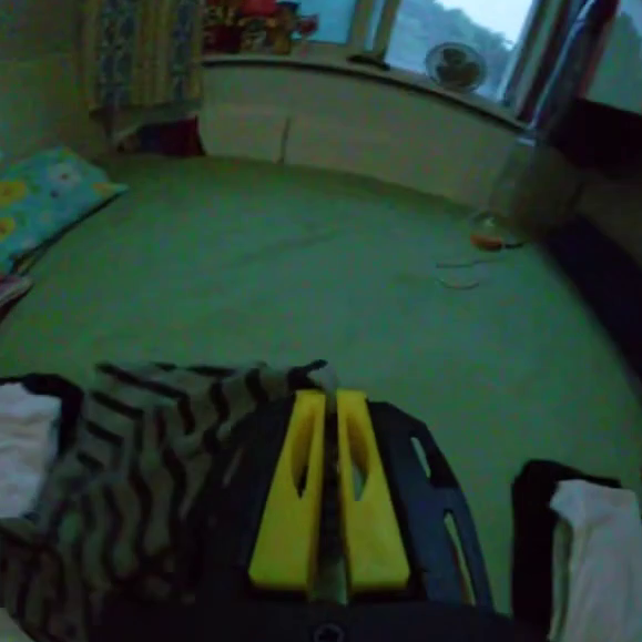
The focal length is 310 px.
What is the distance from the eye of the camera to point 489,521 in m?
0.380

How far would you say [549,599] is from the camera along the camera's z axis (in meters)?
0.233

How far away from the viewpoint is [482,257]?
3.581 ft

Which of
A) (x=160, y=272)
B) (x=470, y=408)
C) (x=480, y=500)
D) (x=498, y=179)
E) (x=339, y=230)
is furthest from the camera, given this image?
(x=498, y=179)

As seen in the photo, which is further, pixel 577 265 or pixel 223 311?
pixel 577 265

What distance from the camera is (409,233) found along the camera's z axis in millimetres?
1106

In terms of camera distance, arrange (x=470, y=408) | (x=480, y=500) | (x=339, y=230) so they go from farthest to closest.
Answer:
1. (x=339, y=230)
2. (x=470, y=408)
3. (x=480, y=500)

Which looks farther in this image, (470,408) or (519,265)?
(519,265)

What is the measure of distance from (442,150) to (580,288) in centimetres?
92.9

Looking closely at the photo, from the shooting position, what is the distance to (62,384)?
0.395 meters

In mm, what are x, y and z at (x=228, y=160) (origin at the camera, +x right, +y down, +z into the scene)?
(-457, -823, 1484)

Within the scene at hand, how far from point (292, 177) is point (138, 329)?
1.040 meters

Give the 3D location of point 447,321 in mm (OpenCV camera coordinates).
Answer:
(314, -10, 750)

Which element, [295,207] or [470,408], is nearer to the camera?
[470,408]

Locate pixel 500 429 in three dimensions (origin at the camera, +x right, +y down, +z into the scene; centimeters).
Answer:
(35.4, 19.6, 52.3)

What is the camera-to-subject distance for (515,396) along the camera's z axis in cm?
59.6

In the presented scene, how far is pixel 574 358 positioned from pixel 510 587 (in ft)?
2.372

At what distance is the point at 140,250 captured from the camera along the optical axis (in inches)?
31.81

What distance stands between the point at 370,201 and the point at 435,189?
51.7 cm

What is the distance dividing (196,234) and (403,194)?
985 mm

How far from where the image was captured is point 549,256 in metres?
1.339

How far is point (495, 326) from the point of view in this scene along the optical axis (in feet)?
2.544

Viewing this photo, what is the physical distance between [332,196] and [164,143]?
40.24 inches
